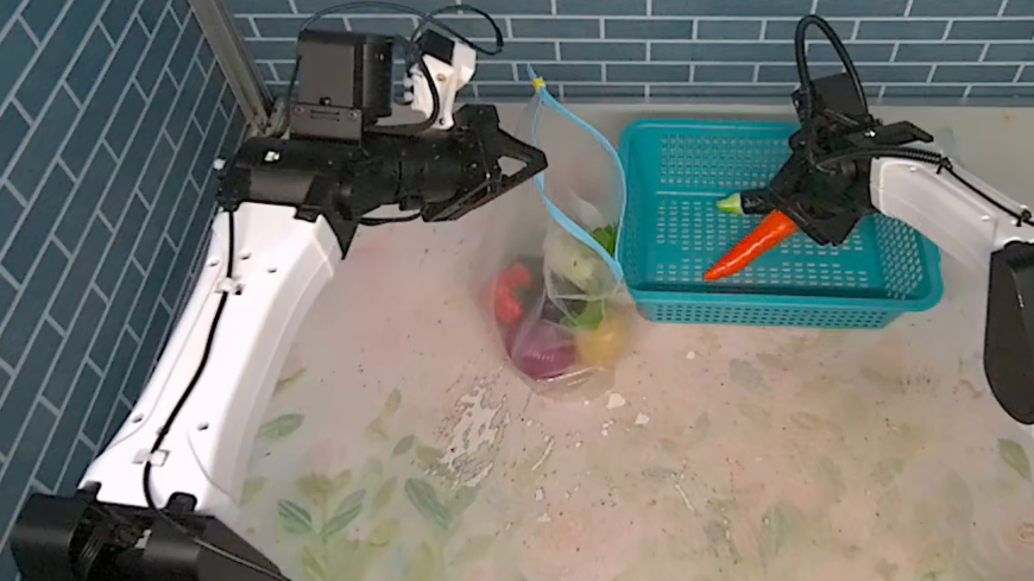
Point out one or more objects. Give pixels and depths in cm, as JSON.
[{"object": "clear zip top bag", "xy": [573, 321], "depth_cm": 83.8}, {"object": "purple onion toy", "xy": [542, 349], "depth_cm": 91.8}, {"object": "yellow potato toy", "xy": [606, 339], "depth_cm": 91.2}]
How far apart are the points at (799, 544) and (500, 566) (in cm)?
29.0
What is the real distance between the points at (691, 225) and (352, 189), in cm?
60.3
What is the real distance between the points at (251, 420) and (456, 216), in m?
0.271
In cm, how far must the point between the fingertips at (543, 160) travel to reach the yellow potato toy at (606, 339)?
24.0
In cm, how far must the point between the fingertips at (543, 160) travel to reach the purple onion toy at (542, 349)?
25.0
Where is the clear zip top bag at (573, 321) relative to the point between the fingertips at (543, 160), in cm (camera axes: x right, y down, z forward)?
2.0, 15.2, 7.5
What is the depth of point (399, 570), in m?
0.838
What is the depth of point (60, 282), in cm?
84.6
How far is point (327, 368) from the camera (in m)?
0.971
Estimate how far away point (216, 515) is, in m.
0.432
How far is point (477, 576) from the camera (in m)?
0.835
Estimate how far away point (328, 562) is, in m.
0.844
